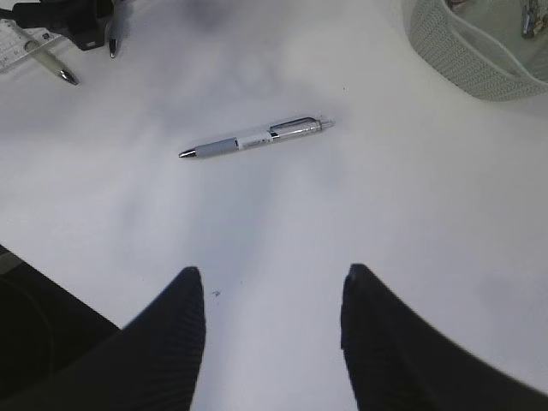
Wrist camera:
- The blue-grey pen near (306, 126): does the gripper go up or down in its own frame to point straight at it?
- down
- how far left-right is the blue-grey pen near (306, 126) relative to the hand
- 3.9 cm right
